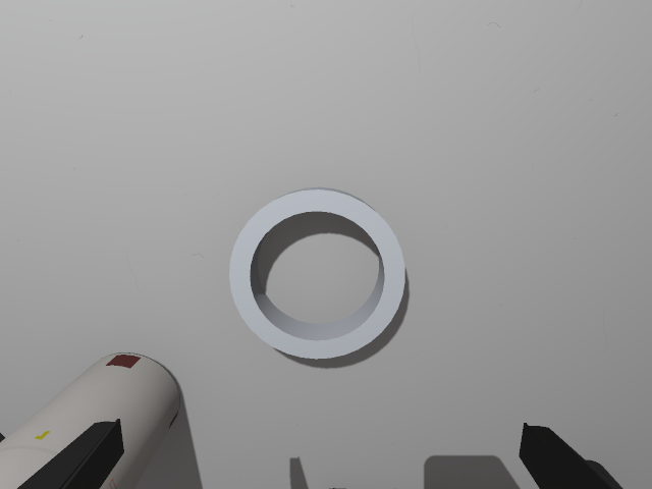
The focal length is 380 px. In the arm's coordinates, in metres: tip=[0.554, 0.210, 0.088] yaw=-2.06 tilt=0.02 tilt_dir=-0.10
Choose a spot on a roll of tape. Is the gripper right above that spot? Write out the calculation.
Roll of tape: at (312, 333)
Where the gripper would land: (325, 276)
Offset right in the image ≈ -0.008 m
Offset up in the image ≈ -0.032 m
Image right, in the arm's axes = (cos(yaw), sin(yaw)) = (cos(-2.06), sin(-2.06)) = (-0.470, -0.883)
Image up, in the arm's axes = (-sin(yaw), cos(yaw)) = (0.883, -0.470)
Move = offset right × image right + offset up × image up = -0.008 × (-0.470, -0.883) + (-0.032) × (0.883, -0.470) = (-0.024, 0.022) m
New position = tip + move = (0.554, 0.210) + (-0.024, 0.022) = (0.530, 0.232) m
Distance to move = √((-0.024)² + 0.022²) = 0.033 m
Lined up (within 0.02 m)? 0.033 ≥ 0.02, so no
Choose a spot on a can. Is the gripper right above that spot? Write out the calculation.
Can: at (90, 401)
Where the gripper would land: (325, 276)
Offset right in the image ≈ -0.122 m
Offset up in the image ≈ -0.052 m
Image right, in the arm's axes = (cos(yaw), sin(yaw)) = (cos(-2.06), sin(-2.06)) = (-0.470, -0.883)
Image up, in the arm's axes = (-sin(yaw), cos(yaw)) = (0.883, -0.470)
Move = offset right × image right + offset up × image up = -0.122 × (-0.470, -0.883) + (-0.052) × (0.883, -0.470) = (0.011, 0.132) m
New position = tip + move = (0.554, 0.210) + (0.011, 0.132) = (0.565, 0.342) m
Distance to move = √(0.011² + 0.132²) = 0.132 m
Lined up (within 0.02 m)? 0.132 ≥ 0.02, so no
